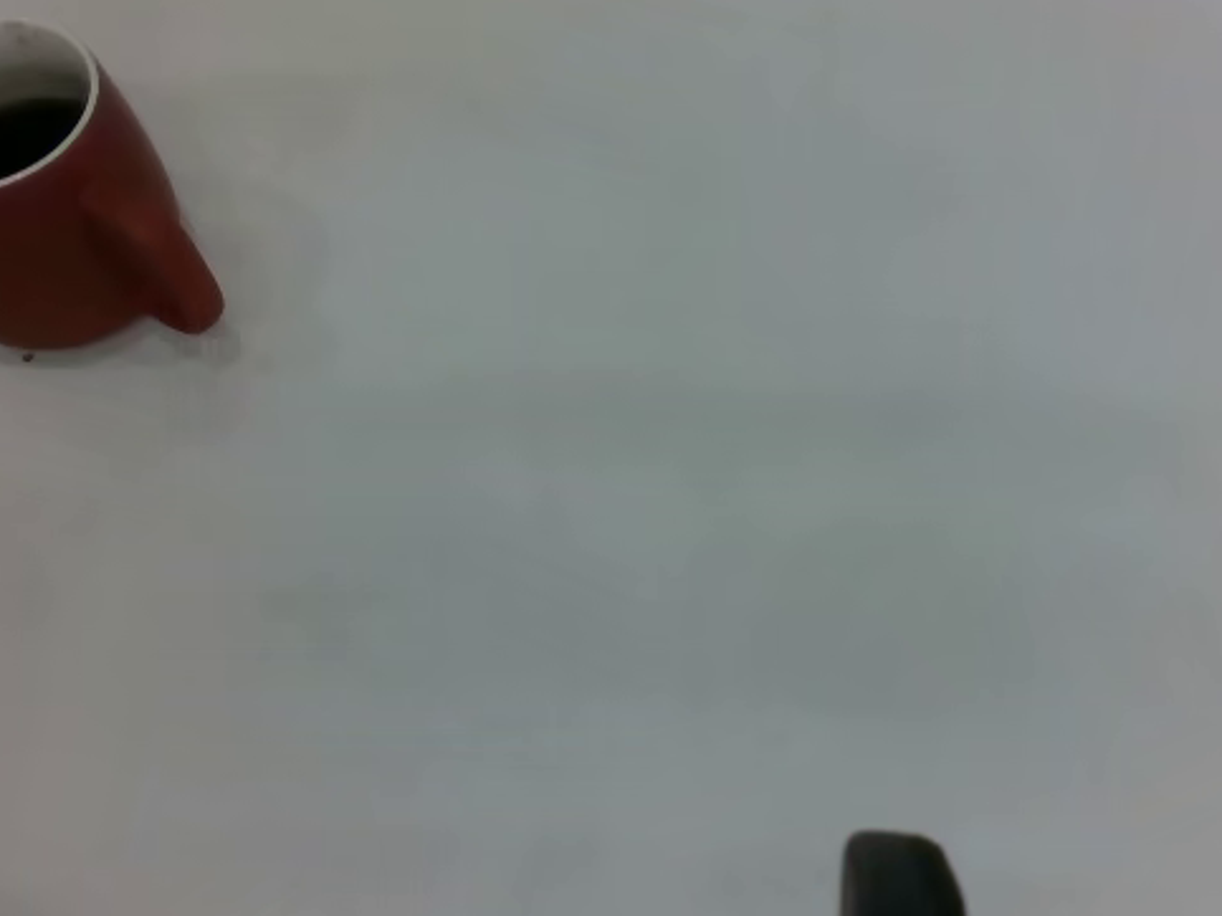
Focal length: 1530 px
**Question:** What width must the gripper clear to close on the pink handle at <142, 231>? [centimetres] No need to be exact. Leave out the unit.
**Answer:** 2

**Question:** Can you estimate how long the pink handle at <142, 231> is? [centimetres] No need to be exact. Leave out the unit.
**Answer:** 6

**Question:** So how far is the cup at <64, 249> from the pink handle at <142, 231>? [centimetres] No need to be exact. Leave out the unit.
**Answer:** 3

